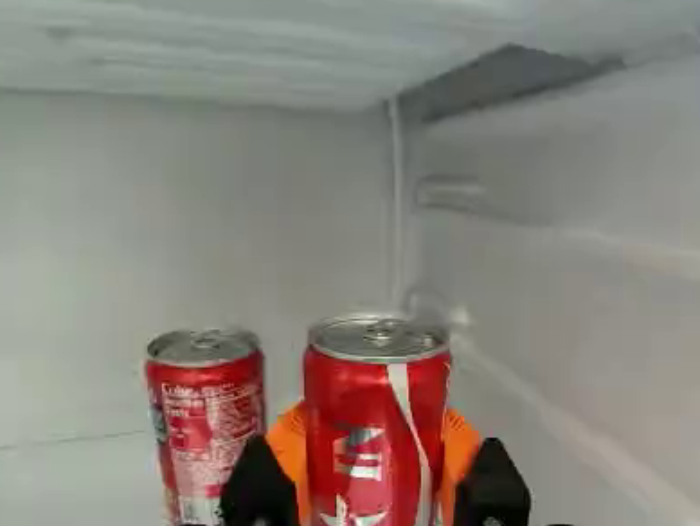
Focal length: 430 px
(1) quick q: the overhanging panel near (x=128, y=8) under 0.22 metres from the cam? (Y/N)
Solution: Y
(2) how far away is the side wall near (x=688, y=312) from the overhanging panel near (x=128, y=8)
Solution: 0.196 metres
(3) the depth at the side wall near (x=688, y=312)?
Solution: 0.137 metres
